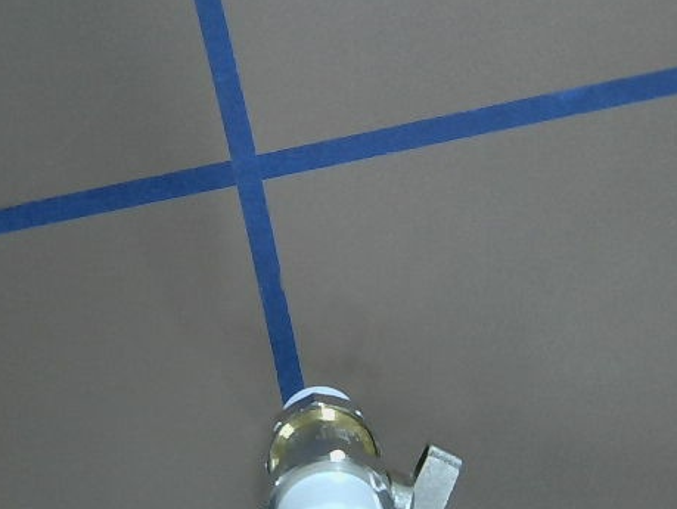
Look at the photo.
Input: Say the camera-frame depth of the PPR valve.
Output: That's 0.193 m.
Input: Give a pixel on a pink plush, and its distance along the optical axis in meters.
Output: I can't find the pink plush in this picture.
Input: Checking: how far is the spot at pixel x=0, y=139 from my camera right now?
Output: Roughly 0.256 m from the viewpoint.
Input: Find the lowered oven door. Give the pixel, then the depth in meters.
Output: I can't see the lowered oven door here.
